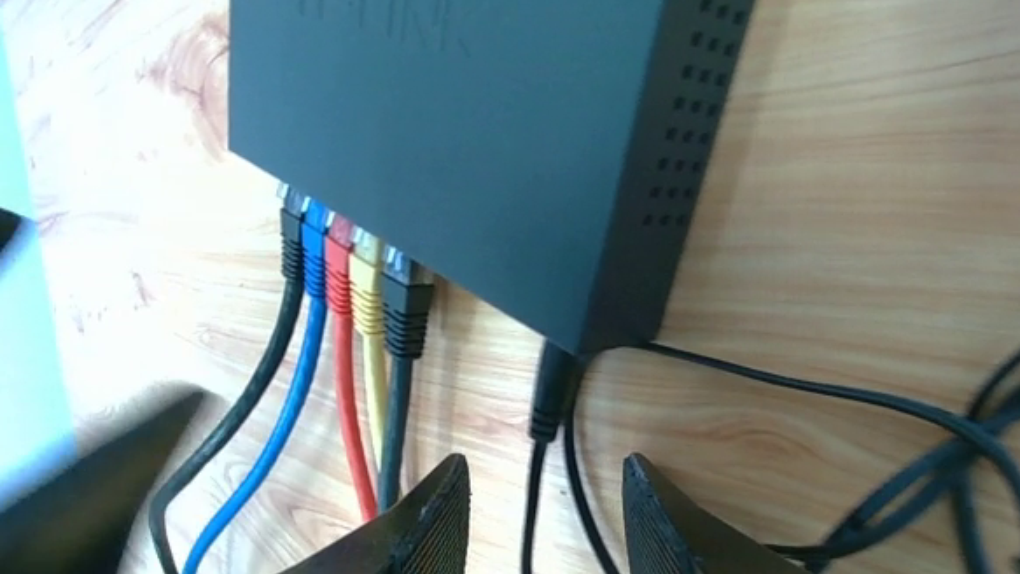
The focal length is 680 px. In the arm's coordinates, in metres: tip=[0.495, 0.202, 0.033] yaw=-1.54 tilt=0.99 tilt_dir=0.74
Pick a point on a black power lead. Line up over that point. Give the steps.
Black power lead: pixel (548, 394)
Where the gripper would land: (591, 461)
Error right in the picture ~ 0.001 m
Error up in the picture ~ 0.018 m
Picture right, in the arm's axes = (cos(yaw), sin(yaw)) = (cos(-1.54), sin(-1.54)) = (0.031, -1.000)
Picture up, in the arm's axes = (-sin(yaw), cos(yaw)) = (1.000, 0.031)
Move = error right * picture right + error up * picture up = 0.001 * (0.031, -1.000) + 0.018 * (1.000, 0.031) = (0.018, 0.000) m
Target = tip + move = (0.495, 0.202) + (0.018, 0.000) = (0.513, 0.202) m
Length of the move = sqrt(0.018**2 + 0.000**2) = 0.018 m
Lined up before the move (within 0.02 m)? 0.018 < 0.02, so yes
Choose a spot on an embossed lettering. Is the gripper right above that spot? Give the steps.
Embossed lettering: pixel (384, 18)
Where the gripper would land: (591, 461)
Error right in the picture ~ -0.035 m
Error up in the picture ~ 0.098 m
Picture right, in the arm's axes = (cos(yaw), sin(yaw)) = (cos(-1.54), sin(-1.54)) = (0.031, -1.000)
Picture up, in the arm's axes = (-sin(yaw), cos(yaw)) = (1.000, 0.031)
Move = error right * picture right + error up * picture up = -0.035 * (0.031, -1.000) + 0.098 * (1.000, 0.031) = (0.097, 0.038) m
Target = tip + move = (0.495, 0.202) + (0.097, 0.038) = (0.592, 0.240) m
Length of the move = sqrt(0.097**2 + 0.038**2) = 0.104 m
Lined up (within 0.02 m)? 0.104 >= 0.02, so no
